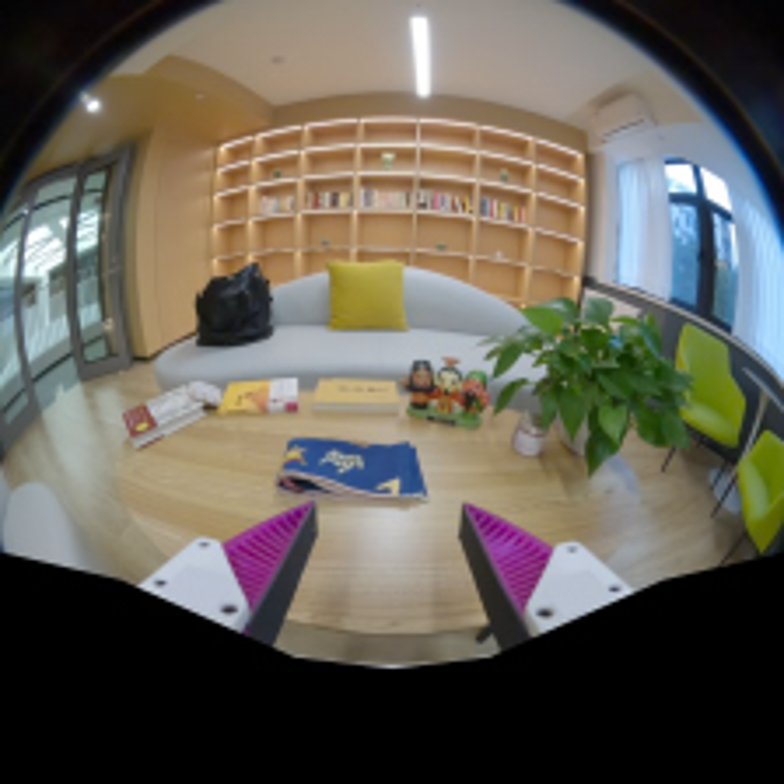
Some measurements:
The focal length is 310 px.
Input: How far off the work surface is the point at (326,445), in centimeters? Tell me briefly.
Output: Its height is 2.2 cm.
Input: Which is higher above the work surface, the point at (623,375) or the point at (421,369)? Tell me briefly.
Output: The point at (623,375) is higher.
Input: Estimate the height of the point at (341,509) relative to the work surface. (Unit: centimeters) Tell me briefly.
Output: It's 0.0 cm up.
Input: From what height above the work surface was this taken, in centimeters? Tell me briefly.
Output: It's 37.1 cm up.
